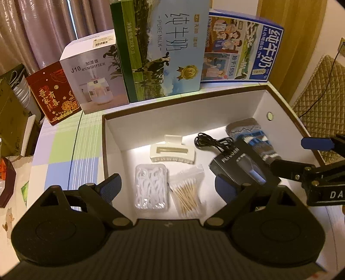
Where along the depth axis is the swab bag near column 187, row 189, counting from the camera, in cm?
26.7 centimetres.
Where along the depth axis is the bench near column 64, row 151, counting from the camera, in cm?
33.8 centimetres.
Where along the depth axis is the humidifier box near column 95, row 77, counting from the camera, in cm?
32.8 centimetres.
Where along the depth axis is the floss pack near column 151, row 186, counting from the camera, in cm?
26.7 centimetres.
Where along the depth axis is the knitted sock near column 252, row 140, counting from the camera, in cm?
30.0 centimetres.
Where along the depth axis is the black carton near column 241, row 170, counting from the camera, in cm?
25.9 centimetres.
